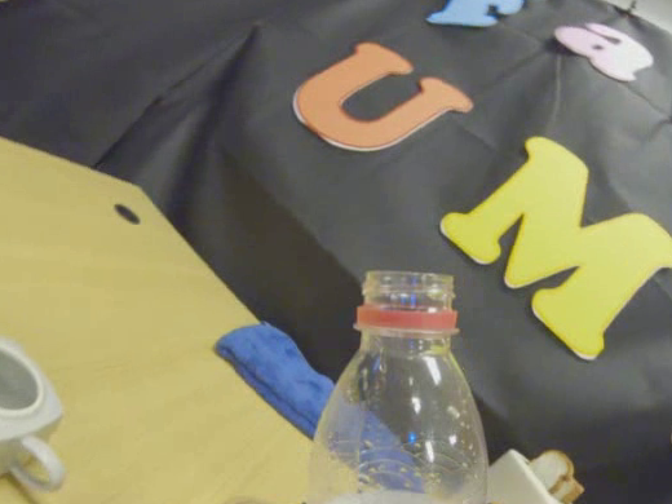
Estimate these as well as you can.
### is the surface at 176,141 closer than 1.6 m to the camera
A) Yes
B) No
A

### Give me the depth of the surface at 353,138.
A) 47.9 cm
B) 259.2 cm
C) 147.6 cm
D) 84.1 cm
D

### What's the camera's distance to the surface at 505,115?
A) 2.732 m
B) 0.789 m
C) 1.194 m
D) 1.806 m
B

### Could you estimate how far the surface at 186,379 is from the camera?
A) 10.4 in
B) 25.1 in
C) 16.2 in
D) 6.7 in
C

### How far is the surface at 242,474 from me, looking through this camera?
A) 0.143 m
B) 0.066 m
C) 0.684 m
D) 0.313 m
D

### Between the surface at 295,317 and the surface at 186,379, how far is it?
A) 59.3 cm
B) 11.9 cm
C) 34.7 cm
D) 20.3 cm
C

